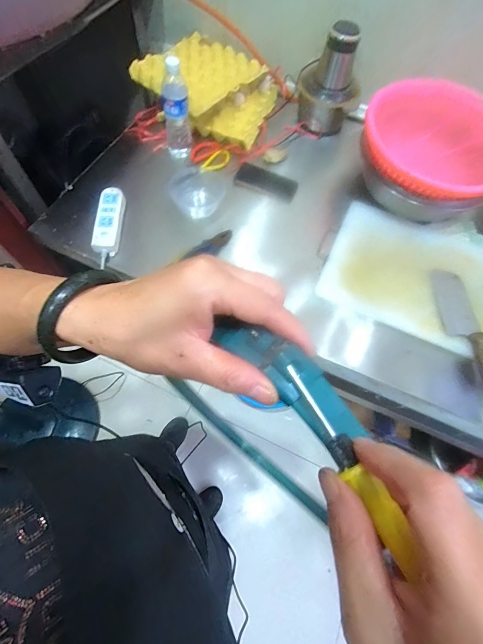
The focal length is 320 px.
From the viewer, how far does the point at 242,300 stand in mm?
171

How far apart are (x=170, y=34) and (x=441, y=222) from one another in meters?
1.106

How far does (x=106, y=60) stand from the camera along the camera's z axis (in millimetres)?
1149

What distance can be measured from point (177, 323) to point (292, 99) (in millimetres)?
1074

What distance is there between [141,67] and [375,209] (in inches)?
31.74

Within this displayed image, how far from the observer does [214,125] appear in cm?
93.0

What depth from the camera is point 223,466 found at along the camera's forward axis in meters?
1.280

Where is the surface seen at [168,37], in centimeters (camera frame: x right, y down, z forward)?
(-25.7, -100.4, 111.4)

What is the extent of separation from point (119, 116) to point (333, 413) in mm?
1761

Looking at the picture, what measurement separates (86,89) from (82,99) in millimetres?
57

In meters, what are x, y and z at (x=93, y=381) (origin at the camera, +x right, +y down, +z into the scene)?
(-0.668, 0.271, 1.429)

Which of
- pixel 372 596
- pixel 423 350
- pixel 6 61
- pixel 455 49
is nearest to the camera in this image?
pixel 372 596

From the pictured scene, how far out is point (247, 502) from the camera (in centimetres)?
122.7

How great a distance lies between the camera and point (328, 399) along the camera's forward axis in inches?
7.16

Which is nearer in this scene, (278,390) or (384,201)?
(278,390)

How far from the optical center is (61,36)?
2.567 feet

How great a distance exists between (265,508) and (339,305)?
2.899 ft

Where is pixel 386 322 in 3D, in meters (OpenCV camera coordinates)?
(0.332, 0.002, 0.724)

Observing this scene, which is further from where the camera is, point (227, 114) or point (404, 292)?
point (227, 114)

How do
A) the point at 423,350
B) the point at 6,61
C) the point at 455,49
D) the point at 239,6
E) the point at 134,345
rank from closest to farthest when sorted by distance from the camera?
1. the point at 134,345
2. the point at 423,350
3. the point at 6,61
4. the point at 455,49
5. the point at 239,6

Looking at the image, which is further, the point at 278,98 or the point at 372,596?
the point at 278,98

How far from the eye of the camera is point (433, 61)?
90.7 centimetres

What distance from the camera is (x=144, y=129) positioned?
95.0cm
